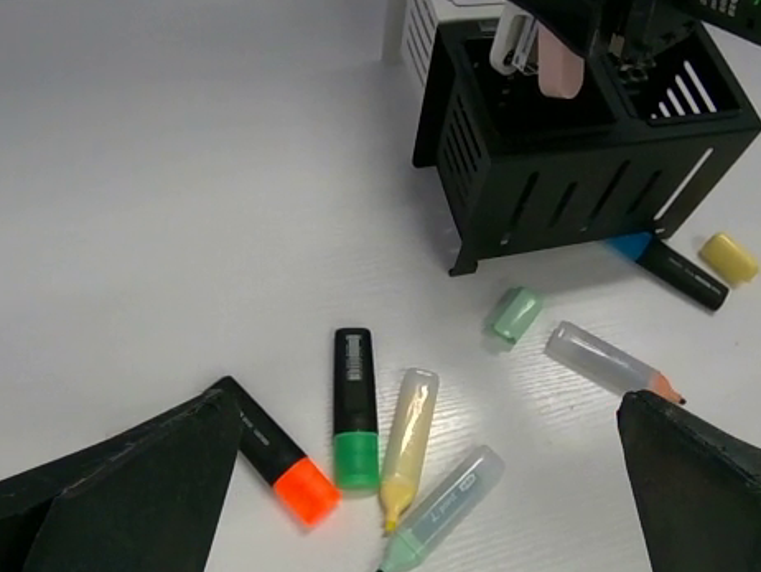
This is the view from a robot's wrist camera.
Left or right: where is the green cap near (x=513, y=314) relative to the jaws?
right
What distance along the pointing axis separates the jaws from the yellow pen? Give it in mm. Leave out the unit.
115
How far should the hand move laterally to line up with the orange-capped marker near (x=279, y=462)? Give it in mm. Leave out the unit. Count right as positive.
-94
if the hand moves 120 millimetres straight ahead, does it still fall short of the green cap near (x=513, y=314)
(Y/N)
Y
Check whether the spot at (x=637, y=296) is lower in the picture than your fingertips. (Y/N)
N
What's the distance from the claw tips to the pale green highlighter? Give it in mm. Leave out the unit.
249
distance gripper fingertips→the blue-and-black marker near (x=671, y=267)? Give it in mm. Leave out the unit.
381
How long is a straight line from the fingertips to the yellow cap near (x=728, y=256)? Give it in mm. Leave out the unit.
419
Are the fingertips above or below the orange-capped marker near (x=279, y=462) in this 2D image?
above
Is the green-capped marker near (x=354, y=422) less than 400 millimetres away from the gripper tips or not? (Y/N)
Y
